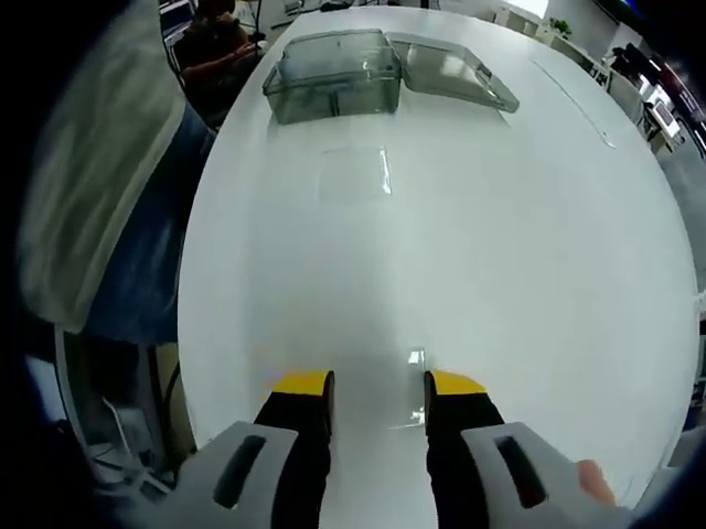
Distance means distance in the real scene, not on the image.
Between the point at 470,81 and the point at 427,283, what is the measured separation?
25.0 cm

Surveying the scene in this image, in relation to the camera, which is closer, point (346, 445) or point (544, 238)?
point (346, 445)

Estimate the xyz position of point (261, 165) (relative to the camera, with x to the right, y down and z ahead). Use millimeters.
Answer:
(-90, -85, 164)

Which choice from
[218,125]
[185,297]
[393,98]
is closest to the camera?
[185,297]

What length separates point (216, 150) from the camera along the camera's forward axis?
0.175 m

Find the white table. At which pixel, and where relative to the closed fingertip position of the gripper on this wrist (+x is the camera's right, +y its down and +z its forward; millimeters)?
(530, 252), offset (103, -67, 12)

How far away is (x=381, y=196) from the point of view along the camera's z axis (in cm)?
15.2

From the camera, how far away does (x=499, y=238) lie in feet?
0.467

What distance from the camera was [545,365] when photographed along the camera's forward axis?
0.117 m

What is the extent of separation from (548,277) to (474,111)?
176mm

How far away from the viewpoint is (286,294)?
0.441 ft

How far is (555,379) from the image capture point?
0.113m

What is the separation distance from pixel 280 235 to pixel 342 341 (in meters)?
0.079

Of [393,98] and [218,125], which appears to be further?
[218,125]

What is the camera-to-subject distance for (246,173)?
162mm

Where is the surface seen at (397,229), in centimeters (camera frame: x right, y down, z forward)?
(1.7, -2.4, 14.5)

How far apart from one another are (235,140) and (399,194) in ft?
0.572

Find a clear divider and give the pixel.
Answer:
[416, 387]

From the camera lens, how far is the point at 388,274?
0.449 ft
